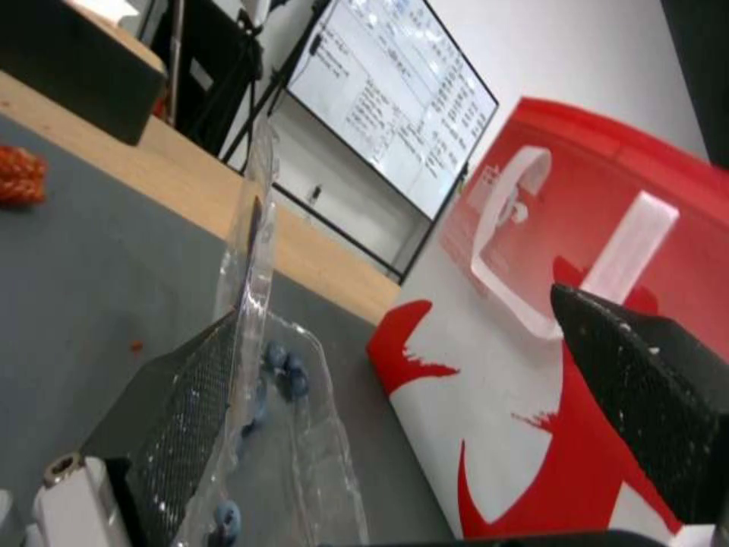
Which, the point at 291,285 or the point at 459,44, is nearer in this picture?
the point at 291,285

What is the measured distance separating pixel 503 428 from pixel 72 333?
30.8 centimetres

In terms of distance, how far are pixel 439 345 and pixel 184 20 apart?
8.195ft

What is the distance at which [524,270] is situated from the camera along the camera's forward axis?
32.3 cm

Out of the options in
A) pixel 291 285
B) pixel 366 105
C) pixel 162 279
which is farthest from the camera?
pixel 366 105

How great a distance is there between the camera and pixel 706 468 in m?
0.069

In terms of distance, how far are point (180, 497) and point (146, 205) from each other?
13.34 inches

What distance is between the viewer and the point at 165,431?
7.5 cm

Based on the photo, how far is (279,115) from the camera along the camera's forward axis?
2699mm

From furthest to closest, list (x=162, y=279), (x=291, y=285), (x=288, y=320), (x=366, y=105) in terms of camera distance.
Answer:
1. (x=366, y=105)
2. (x=291, y=285)
3. (x=288, y=320)
4. (x=162, y=279)

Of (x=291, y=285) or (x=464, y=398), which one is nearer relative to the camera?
(x=464, y=398)

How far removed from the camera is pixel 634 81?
3338mm

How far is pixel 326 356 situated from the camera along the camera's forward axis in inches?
15.21

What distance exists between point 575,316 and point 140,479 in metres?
0.111

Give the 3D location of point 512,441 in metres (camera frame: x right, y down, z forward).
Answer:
(0.122, 0.100, 0.304)

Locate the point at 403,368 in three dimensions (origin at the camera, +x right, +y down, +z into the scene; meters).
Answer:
(0.045, 0.074, 0.413)

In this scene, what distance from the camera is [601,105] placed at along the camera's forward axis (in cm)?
330.9

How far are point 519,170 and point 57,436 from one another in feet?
1.139

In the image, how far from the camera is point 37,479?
153 millimetres

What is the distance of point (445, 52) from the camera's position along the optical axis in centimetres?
270.9

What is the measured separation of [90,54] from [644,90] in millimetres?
4326

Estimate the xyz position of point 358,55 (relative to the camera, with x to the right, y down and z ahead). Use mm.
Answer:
(-35, -1116, 2474)

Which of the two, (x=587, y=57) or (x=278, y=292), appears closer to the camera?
(x=278, y=292)
